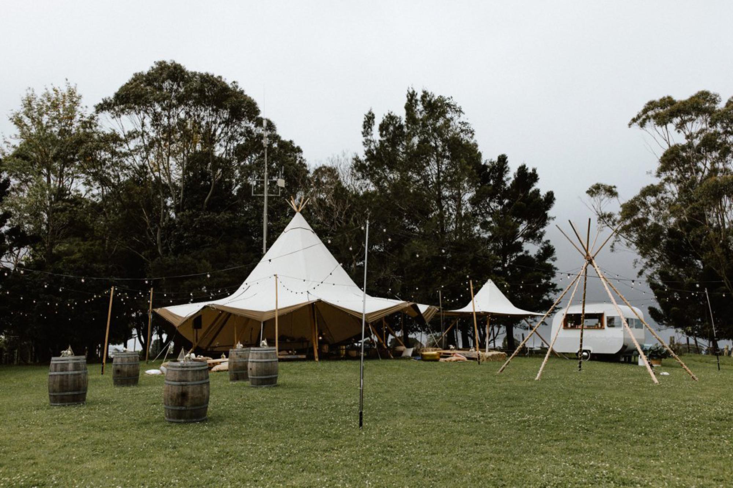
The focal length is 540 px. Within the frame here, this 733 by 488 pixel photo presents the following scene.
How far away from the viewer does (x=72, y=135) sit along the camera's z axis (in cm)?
2836

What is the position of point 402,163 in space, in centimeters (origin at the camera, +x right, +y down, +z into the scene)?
(194, -433, 2906)

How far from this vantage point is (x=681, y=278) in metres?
31.3

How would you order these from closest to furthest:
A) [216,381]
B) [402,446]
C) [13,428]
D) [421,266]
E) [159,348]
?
[402,446]
[13,428]
[216,381]
[421,266]
[159,348]

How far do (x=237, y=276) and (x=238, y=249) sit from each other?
2.45 metres

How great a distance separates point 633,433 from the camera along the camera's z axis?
6.79 meters

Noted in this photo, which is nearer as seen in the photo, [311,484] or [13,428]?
[311,484]

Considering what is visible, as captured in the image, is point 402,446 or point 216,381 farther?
point 216,381

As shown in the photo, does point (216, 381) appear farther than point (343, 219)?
No

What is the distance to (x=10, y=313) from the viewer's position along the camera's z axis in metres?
23.2

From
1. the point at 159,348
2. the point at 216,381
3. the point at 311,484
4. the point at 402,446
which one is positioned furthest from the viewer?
the point at 159,348

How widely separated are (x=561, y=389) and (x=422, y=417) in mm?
4164

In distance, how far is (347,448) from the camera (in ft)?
19.9

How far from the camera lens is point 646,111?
101 feet

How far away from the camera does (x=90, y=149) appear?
28.0m

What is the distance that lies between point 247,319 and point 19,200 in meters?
13.8

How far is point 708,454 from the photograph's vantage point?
5805 millimetres

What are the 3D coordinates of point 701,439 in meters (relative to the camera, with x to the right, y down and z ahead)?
(4.01, 2.34, 6.48)

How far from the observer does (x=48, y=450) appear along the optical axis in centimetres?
600

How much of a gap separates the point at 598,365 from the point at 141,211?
975 inches

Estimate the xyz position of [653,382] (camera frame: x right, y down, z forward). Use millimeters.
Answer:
(6385, 3080, 12062)

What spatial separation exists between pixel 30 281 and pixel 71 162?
23.7 feet

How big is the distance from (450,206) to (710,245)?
13.1 meters
